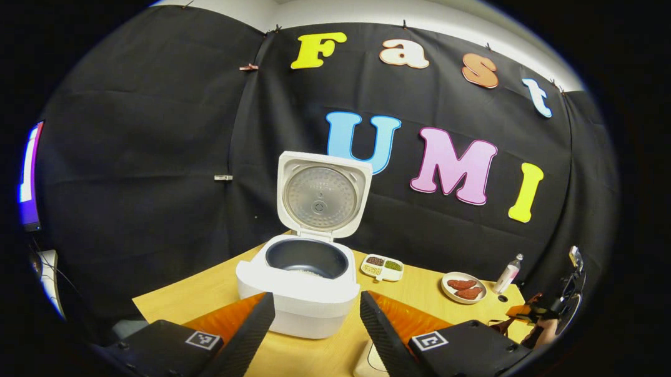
| camera-to-white rice cooker located at (303, 291) distance | 11 inches |
| depth at point (216, 329) | 3 inches |
| point (287, 109) depth from viewpoint | 36 inches |
| point (167, 245) camera distance | 25 inches |
| less depth (point (183, 186) vs point (313, 337)) | point (313, 337) |
